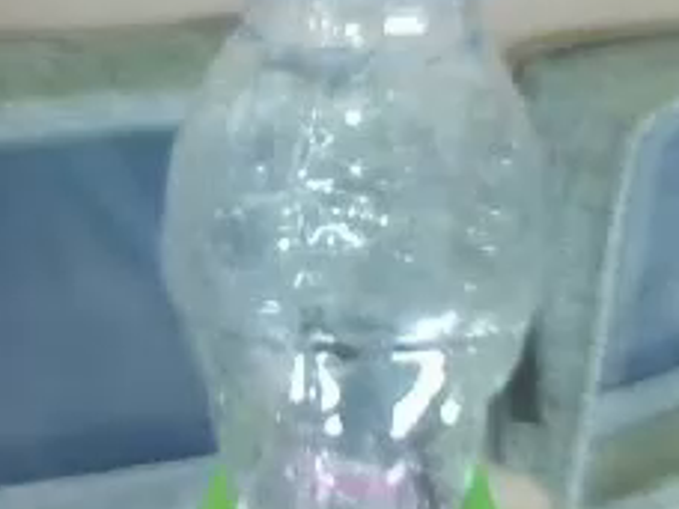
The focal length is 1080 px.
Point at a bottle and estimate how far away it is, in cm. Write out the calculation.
Position in the image: (349, 233)
Edges: (189, 331), (525, 331)
Span in pixels = 525 - 189 = 336 px
Real span ≈ 3.6 cm
Distance from the camera = focal length × real span / span in pixels = 1080 × 3.6 / 336 = 11.6 cm
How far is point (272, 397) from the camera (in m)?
0.110
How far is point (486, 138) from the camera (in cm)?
10.9
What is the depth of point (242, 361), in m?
0.111
